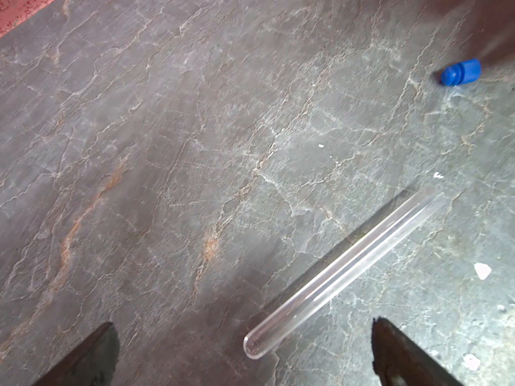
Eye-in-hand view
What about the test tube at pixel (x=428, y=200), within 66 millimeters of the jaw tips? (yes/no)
no
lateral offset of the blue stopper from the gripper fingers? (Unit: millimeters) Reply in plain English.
To line the gripper up with the blue stopper, it needs to move 158 millimeters to the right.
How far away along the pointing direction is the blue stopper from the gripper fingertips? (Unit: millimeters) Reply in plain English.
Depth-wise, along the approach, the blue stopper lies in front of the fingers by 141 millimeters.
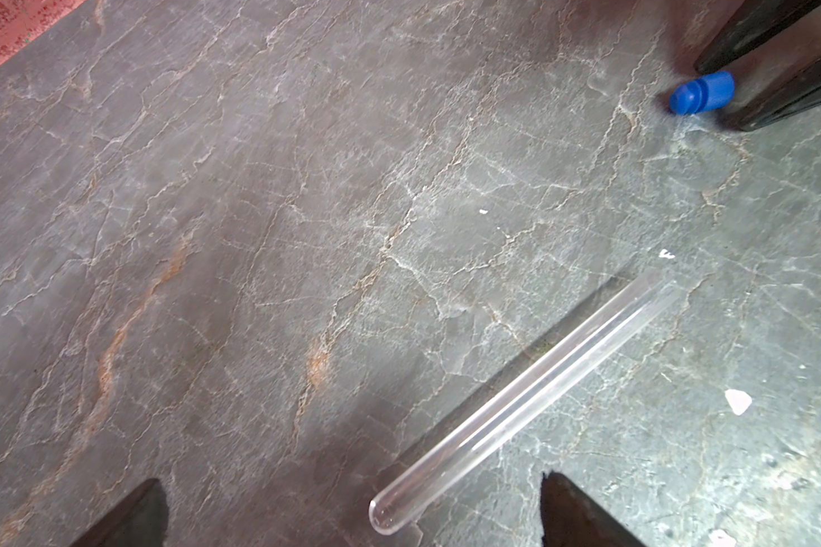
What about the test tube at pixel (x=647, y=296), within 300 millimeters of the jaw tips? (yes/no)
yes
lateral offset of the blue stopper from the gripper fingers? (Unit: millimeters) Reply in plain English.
To line the gripper up with the blue stopper, it needs to move 165 millimeters to the right.
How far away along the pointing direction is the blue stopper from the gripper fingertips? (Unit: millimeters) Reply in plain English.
Depth-wise, along the approach, the blue stopper lies in front of the fingers by 133 millimeters.
